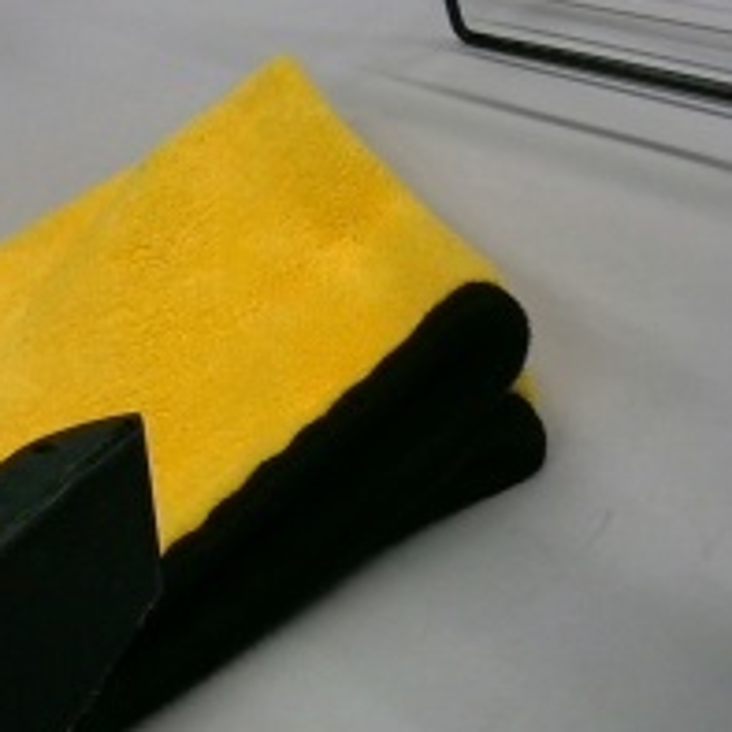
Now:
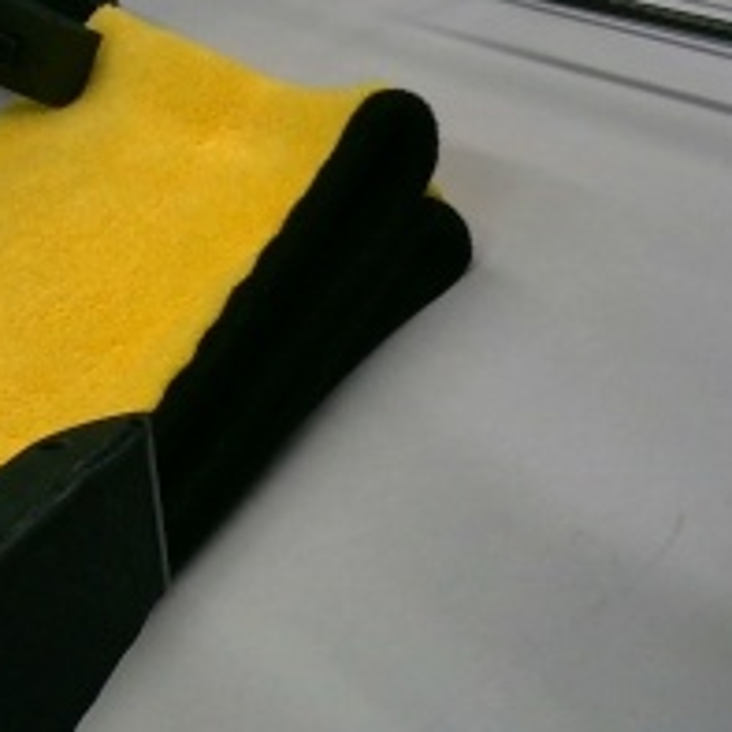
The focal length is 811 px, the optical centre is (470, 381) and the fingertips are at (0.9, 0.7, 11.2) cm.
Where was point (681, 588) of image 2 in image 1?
[607, 576]
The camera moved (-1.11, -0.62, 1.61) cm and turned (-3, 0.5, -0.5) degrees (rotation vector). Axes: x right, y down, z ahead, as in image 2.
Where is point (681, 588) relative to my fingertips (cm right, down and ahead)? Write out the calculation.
Same point in image 1: (607, 576)
Lens distortion: small
Without the rotation = (607, 576) rotated by (3, -0.5, 0.5) degrees = (597, 532)
Disparity in x = 597 - 681 = -84 px
Pixels from centre = 597 - 470 = 127 px
Depth = (focal length · move right - pixels from centre · move ahead) / disparity = (811 · (-1.11) - 127 · 1.61) / (-84) = (-900.21 - 204.47) / (-84) = -1104.68 / (-84) = 13.2 cm
Right of the camera = (x - centre x) · depth / focal length = (681 - 470) · 13.2 / 811 = 3.4 cm
Down from the camera = (y - centre y) · depth / focal length = (588 - 381) · 13.2 / 811 = 3.4 cm
From the fingertips = (right, down, depth) - fingertips = (3.4, 3.4, 13.2) - (0.9, 0.7, 11.2) = (2.5, 2.7, 2.0) cm
If I closed now, would that point be between the fingertips? no
